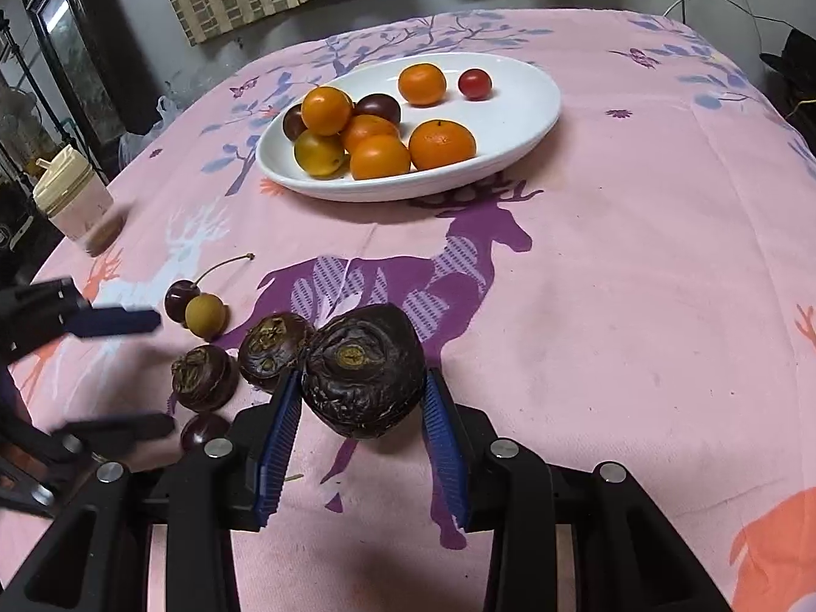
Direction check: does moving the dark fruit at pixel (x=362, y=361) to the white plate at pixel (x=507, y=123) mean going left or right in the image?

right

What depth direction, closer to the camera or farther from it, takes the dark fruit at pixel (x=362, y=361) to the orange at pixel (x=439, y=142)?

farther

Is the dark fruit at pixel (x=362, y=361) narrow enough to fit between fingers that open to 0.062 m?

yes

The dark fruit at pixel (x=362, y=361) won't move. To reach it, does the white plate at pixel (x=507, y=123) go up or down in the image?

down

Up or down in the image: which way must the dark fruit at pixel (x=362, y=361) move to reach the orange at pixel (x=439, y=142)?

up

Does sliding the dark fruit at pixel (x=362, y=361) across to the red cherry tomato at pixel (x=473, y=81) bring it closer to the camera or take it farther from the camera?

farther

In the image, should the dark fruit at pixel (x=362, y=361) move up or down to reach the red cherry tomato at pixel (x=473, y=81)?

up

